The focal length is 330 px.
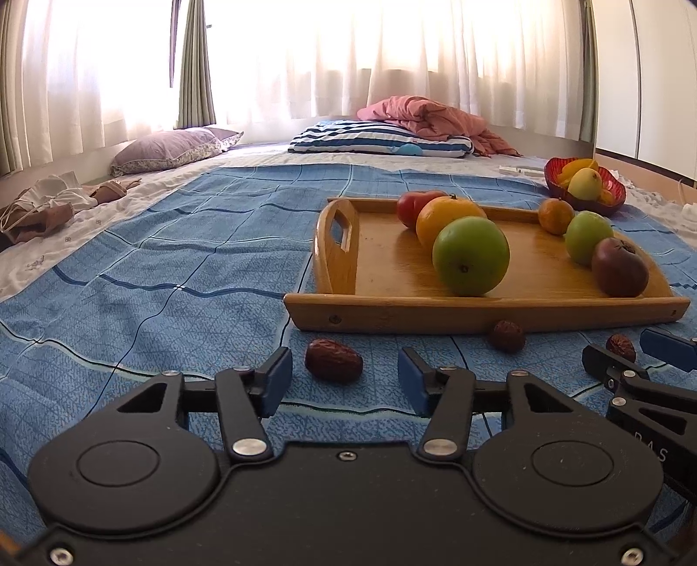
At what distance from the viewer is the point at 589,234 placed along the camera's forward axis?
0.263 meters

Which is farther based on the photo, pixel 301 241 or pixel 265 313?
pixel 301 241

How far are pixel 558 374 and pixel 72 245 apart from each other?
584 millimetres

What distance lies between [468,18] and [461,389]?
1.917m

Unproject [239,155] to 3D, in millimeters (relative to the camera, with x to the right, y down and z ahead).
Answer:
(-440, -489, 1228)

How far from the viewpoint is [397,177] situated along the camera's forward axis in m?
0.628

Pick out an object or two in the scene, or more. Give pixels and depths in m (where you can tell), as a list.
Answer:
- red fruit [412, 207]
- green apple [471, 256]: 0.207 m
- pink blanket [427, 116]: 1.088 m
- wooden tray [384, 257]: 0.293 m
- dark fruit [619, 267]: 0.208 m

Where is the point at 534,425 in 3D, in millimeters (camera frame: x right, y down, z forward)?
(44, 36, 61)

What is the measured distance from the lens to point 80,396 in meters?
0.133

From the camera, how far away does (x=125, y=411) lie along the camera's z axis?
6.8cm

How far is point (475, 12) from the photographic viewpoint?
122.4 centimetres

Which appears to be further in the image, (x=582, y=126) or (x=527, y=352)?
(x=582, y=126)

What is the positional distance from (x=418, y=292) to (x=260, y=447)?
19.3 centimetres

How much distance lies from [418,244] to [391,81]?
151.9 centimetres

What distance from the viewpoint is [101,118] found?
86.0 cm

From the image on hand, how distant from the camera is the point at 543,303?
18.8cm

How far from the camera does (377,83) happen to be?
4.841ft

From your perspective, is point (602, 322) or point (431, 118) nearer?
point (602, 322)
